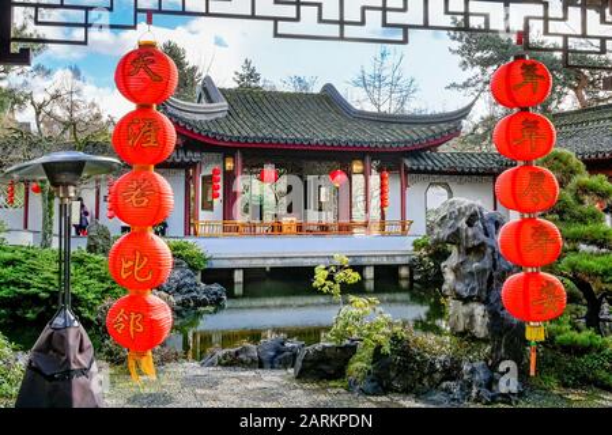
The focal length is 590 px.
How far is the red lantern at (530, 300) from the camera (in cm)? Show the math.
Edge pixels: (501, 296), (566, 297)
Real span ~ 33.0 cm
Apparent span = sqrt((566 - 501)**2 + (297 - 296)**2) = 65 px
Depth = focal length * real span / apparent span = 590 * 33.0 / 65 = 299.5 cm
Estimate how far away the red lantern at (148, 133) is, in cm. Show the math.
Edge pixels: (111, 137), (176, 137)
Real span ~ 29.8 cm
Apparent span = 176 - 111 = 65 px
Depth = focal length * real span / apparent span = 590 * 29.8 / 65 = 270.5 cm
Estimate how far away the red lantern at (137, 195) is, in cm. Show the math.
Edge pixels: (108, 201), (173, 200)
Real span ~ 29.7 cm
Apparent span = sqrt((173 - 108)**2 + (201 - 200)**2) = 65 px
Depth = focal length * real span / apparent span = 590 * 29.7 / 65 = 269.6 cm
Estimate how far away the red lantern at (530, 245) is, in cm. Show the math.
Edge pixels: (498, 243), (563, 243)
Real span ~ 32.8 cm
Apparent span = 563 - 498 = 65 px
Depth = focal length * real span / apparent span = 590 * 32.8 / 65 = 297.7 cm
